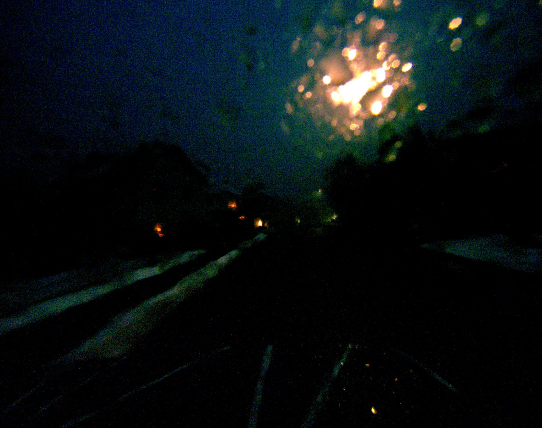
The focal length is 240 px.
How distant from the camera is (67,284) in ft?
23.8

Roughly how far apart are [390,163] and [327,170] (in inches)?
658

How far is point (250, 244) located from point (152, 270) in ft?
27.8

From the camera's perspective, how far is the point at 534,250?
7.83 meters

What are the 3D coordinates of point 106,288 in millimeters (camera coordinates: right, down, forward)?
(-4190, 1882, 5926)

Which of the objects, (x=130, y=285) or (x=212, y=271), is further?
(x=212, y=271)

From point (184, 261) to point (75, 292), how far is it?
4.25 m

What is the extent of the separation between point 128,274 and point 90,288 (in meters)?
1.65

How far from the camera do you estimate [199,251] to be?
1247 cm

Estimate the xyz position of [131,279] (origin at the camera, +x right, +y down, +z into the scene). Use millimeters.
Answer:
(-3928, 1846, 6577)

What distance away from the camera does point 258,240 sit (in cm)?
1893

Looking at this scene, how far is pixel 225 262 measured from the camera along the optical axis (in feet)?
31.2

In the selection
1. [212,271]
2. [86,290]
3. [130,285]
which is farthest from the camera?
[212,271]

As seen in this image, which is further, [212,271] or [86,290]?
[212,271]

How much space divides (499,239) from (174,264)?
13.3m

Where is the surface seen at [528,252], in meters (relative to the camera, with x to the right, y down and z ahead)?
(8.42, 1.27, 7.81)

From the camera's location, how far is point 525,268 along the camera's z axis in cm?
649

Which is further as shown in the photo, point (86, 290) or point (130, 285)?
point (130, 285)

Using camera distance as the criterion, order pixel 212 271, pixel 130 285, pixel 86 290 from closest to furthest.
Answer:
pixel 86 290, pixel 130 285, pixel 212 271

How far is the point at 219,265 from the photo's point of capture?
876 cm

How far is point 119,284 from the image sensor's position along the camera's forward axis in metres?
6.17

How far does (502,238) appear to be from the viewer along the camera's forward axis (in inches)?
389

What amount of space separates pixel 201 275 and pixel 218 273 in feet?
2.16
